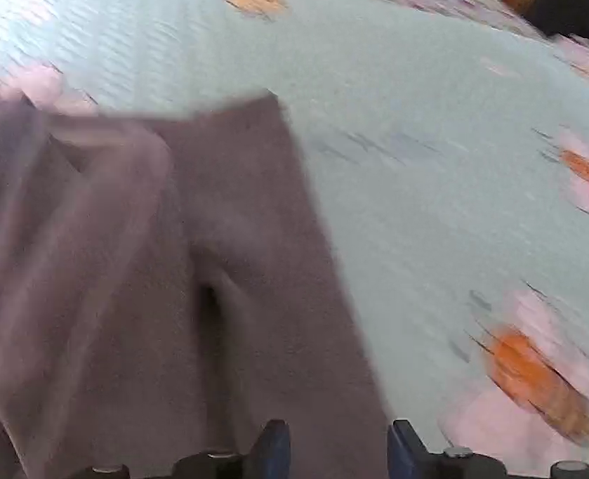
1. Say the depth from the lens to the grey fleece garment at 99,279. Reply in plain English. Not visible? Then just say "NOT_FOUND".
19.4 centimetres from the camera.
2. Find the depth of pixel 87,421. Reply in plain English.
About 15.6 centimetres from the camera.
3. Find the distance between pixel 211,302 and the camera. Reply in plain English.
The camera is 21.2 centimetres from pixel 211,302.
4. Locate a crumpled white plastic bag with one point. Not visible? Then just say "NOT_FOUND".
NOT_FOUND
